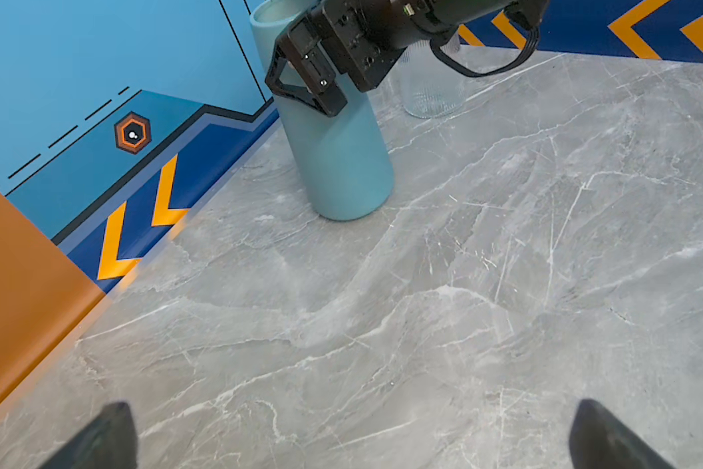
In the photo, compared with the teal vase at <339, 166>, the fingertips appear lower.
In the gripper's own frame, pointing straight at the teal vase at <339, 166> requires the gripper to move down.
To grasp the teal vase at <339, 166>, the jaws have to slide left.
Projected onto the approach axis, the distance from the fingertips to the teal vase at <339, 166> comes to 0.333 meters.
